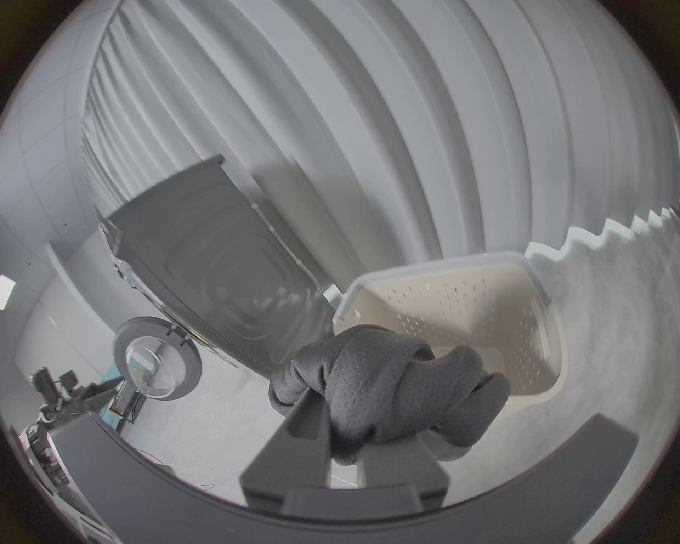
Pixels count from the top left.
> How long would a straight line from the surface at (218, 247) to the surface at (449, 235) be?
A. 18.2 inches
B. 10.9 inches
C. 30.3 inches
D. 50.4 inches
C.
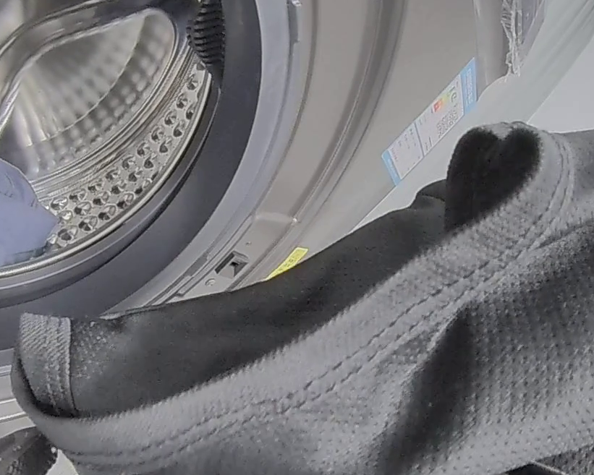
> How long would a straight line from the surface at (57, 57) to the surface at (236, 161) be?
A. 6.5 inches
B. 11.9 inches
B.
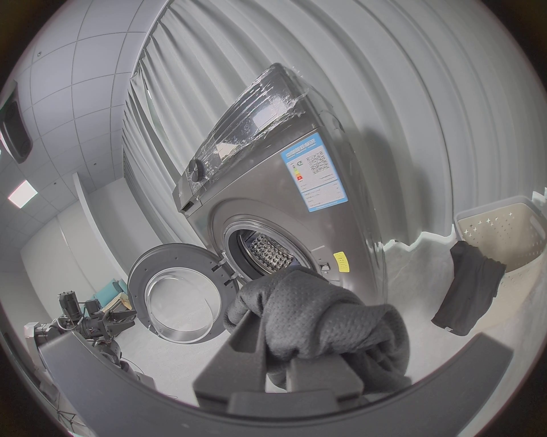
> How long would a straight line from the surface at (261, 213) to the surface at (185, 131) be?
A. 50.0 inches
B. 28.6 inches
A.
